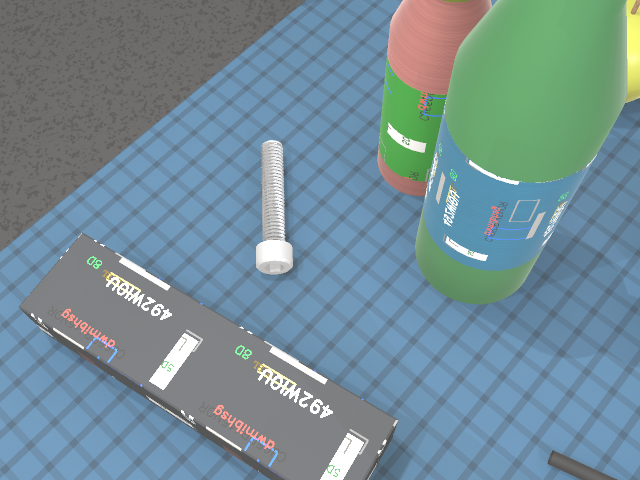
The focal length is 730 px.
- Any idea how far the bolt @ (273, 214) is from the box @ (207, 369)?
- 3.7 inches
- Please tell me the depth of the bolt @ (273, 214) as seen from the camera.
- 14.7 inches
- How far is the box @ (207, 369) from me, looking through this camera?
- 12.4 inches
